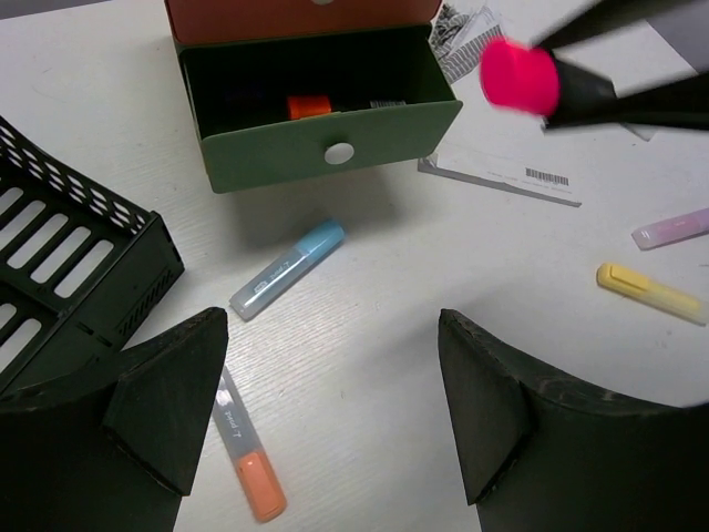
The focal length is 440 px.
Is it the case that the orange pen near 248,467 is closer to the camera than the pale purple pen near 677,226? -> yes
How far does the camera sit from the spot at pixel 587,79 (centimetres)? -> The spot at pixel 587,79 sits about 18.2 cm away.
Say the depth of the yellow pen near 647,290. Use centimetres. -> I'd estimate 42.3 cm.
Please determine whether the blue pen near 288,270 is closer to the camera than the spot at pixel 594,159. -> yes
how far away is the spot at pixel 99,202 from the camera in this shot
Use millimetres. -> Estimated at 328 mm.
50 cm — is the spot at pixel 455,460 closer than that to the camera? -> yes
